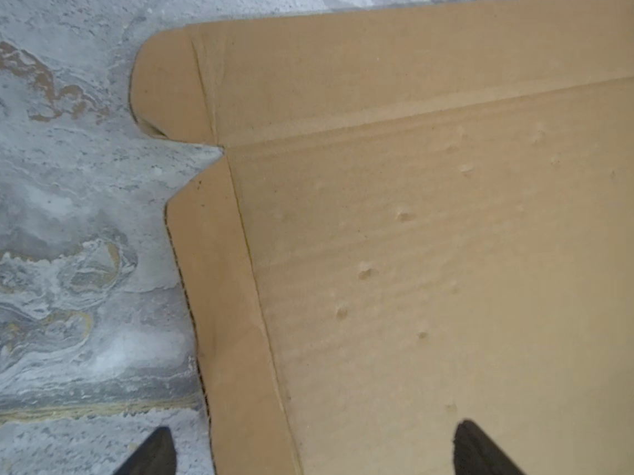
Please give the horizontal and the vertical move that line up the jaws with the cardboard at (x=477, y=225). Right: 8.9 cm and up: 0.2 cm
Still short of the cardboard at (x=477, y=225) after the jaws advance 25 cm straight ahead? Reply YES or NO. NO
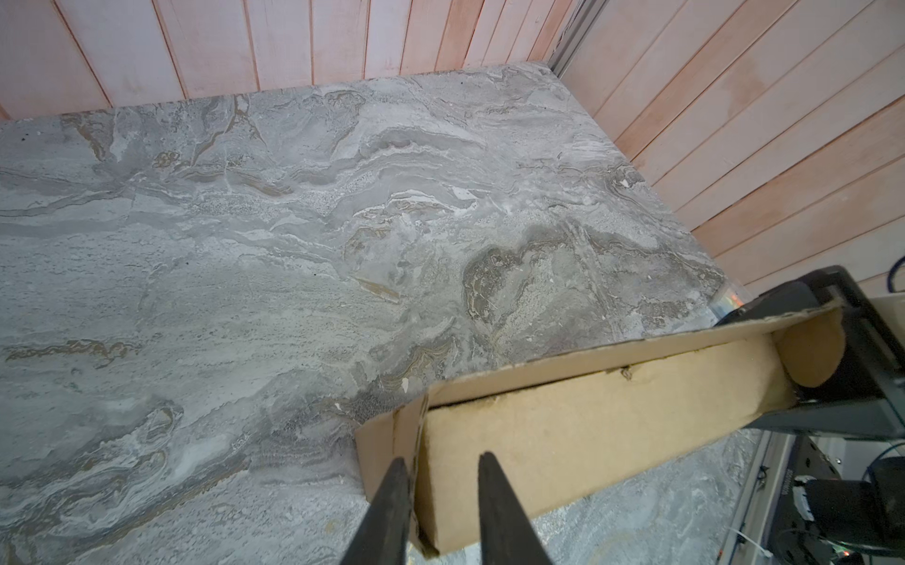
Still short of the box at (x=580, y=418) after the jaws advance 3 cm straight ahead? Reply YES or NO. YES
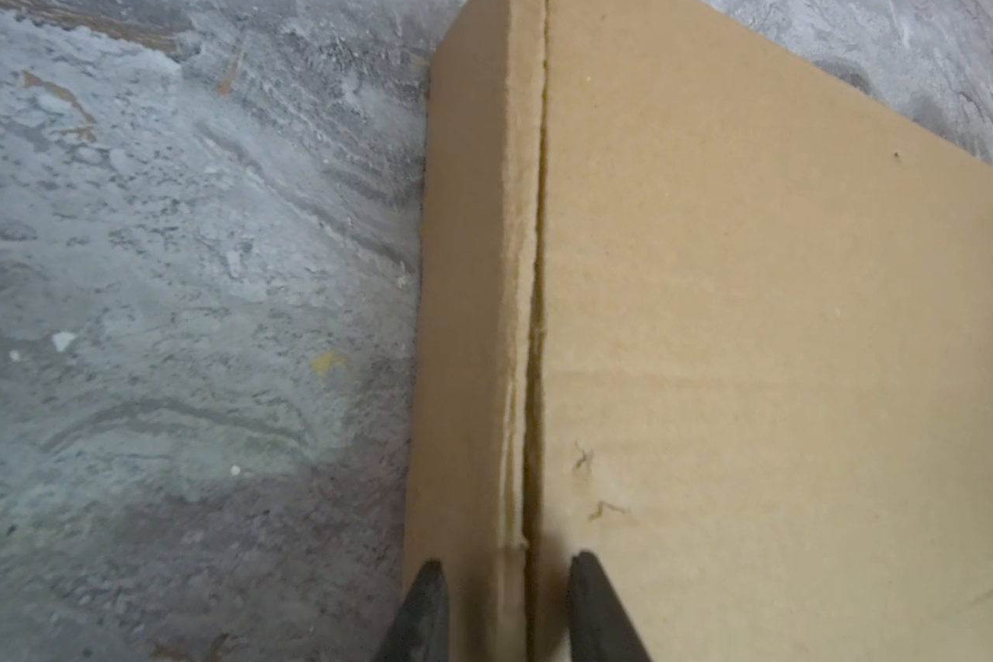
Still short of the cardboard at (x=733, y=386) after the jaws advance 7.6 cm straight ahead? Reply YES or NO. NO
